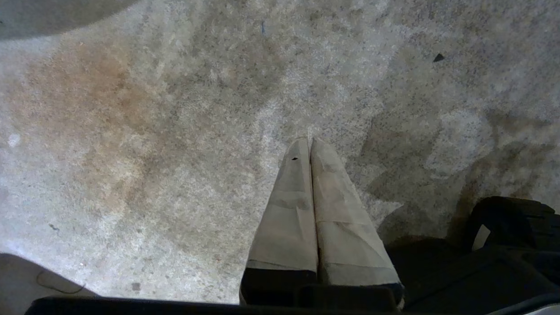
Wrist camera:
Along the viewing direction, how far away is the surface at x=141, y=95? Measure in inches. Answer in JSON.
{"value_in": 18.2}

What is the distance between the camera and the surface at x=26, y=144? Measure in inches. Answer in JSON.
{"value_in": 19.8}

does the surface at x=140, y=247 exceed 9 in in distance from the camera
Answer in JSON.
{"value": true}

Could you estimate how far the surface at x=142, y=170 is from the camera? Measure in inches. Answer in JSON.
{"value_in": 20.0}

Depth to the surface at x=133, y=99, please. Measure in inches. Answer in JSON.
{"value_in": 18.3}

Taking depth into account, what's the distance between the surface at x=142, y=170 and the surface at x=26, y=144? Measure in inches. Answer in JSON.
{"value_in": 8.2}

